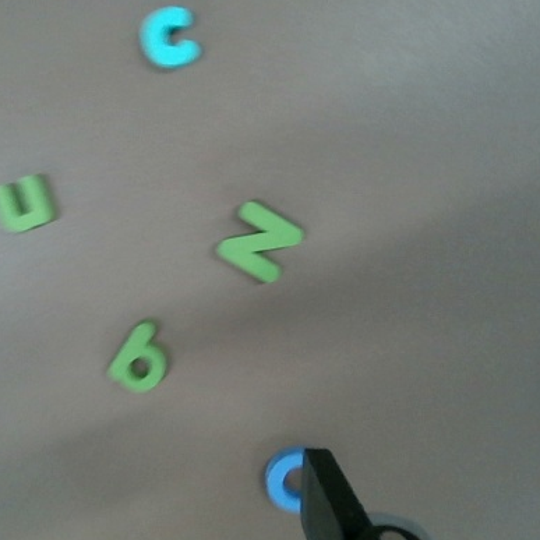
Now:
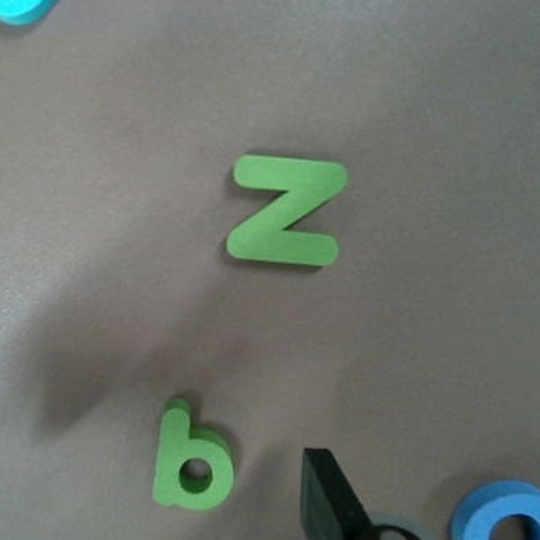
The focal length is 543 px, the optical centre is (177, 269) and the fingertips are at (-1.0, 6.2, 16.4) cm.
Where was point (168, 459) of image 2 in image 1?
[126, 354]
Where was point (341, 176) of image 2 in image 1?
[298, 237]
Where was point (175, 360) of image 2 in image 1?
[156, 299]
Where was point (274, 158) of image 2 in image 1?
[267, 210]
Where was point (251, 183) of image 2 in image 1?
[247, 218]
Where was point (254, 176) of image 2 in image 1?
[251, 215]
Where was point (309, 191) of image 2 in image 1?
[277, 237]
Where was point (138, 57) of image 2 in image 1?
[223, 116]
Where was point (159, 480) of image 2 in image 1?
[115, 364]
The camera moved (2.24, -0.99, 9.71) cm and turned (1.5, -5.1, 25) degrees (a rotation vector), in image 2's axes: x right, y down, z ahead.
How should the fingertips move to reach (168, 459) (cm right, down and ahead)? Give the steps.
In image 1: (126, 354)
Lens distortion: small
With the camera's turn undone = (126, 354) rotated by (-1.5, 5.1, -25) degrees = (217, 371)
Disparity in y = 371 − 459 = -88 px
Pixels from centre = 371 − 269 = 102 px
Depth = (focal length × move down − pixels from centre × move ahead) ÷ disparity = (543 × (-0.99) − 102 × 9.71) ÷ (-88) = (-537.57 − 990.42) ÷ (-88) = -1527.99 ÷ (-88) = 17.4 cm
Right of the camera = (x − centre x) × depth ÷ focal length = (168 − 177) × 17.4 ÷ 543 = -0.3 cm
Down from the camera = (y − centre y) × depth ÷ focal length = (459 − 269) × 17.4 ÷ 543 = 6.1 cm
From the fingertips = (right, down, depth) − fingertips = (-0.3, 6.1, 17.4) − (-1.0, 6.2, 16.4) = (0.7, -0.1, 1.0) cm
Would the fingertips close on that exact spot? maybe
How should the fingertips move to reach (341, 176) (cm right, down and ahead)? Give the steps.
In image 1: (298, 237)
Lens distortion: small, but the shift is too small to rely on once the turn is undone
Depth by eye ≈ 15.1 cm
Right of the camera = (x − centre x) × depth ÷ focal length = (341 − 177) × 15.1 ÷ 543 = 4.6 cm
Down from the camera = (y − centre y) × depth ÷ focal length = (176 − 269) × 15.1 ÷ 543 = -2.6 cm
From the fingertips = (right, down, depth) − fingertips = (4.6, -2.6, 15.1) − (-1.0, 6.2, 16.4) = (5.6, -8.8, -1.3) cm
Would the fingertips close on that exact spot? no
